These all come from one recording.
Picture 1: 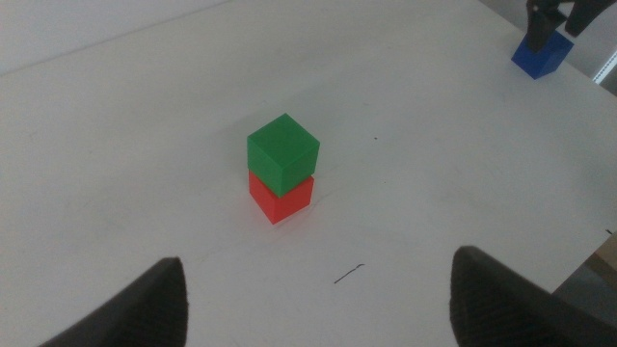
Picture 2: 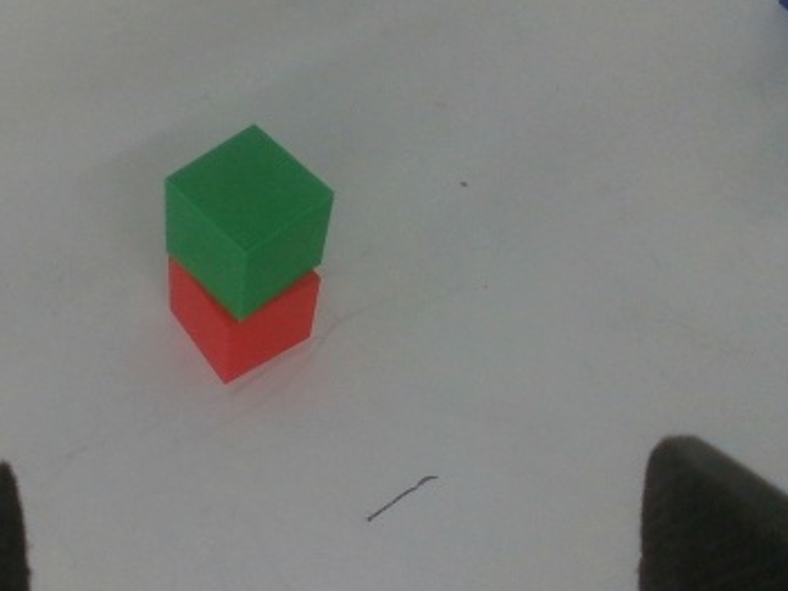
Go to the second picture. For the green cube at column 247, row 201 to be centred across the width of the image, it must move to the right.
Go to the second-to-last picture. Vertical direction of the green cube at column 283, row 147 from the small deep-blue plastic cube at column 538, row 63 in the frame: down
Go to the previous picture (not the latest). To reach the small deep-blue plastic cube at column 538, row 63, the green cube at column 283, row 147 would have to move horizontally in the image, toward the right.
